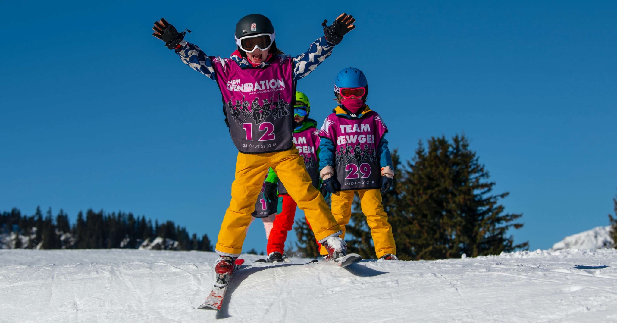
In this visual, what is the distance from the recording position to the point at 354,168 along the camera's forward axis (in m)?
6.73

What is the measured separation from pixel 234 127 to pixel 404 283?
2.24 metres

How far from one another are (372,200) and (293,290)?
96.2 inches

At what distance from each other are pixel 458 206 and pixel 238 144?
2193 cm

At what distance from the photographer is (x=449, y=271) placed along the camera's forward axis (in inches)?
188

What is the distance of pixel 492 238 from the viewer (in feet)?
80.3

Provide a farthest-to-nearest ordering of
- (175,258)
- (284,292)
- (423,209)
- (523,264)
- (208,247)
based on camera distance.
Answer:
(208,247), (423,209), (175,258), (523,264), (284,292)

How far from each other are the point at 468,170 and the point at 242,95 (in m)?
23.4

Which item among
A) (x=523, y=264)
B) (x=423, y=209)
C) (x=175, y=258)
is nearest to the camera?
(x=523, y=264)

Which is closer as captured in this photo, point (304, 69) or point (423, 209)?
point (304, 69)

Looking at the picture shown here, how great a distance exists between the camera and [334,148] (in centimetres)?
691

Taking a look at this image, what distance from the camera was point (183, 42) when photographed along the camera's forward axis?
4.96 metres

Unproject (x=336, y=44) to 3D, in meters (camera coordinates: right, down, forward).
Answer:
(0.27, -1.14, 4.84)

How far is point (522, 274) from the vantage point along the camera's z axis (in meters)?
4.45

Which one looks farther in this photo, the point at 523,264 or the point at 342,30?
the point at 523,264

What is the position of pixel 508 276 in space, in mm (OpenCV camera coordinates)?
(1780, 1017, 4422)

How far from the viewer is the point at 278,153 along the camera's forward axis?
4969 millimetres

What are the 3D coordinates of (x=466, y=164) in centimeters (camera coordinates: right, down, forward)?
(846, 15, 2672)

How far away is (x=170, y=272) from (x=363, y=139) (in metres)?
3.07

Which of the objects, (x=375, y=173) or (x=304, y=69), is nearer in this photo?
(x=304, y=69)

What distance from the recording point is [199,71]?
5.13m

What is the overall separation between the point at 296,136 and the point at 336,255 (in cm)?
320

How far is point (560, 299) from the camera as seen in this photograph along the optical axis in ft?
12.1
